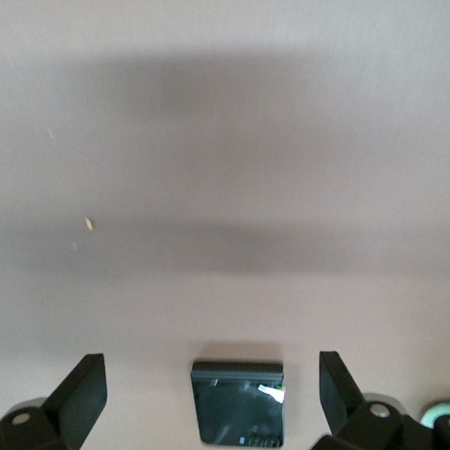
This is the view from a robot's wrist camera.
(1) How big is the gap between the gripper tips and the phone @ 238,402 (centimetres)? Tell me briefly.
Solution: It measures 14.8 cm.
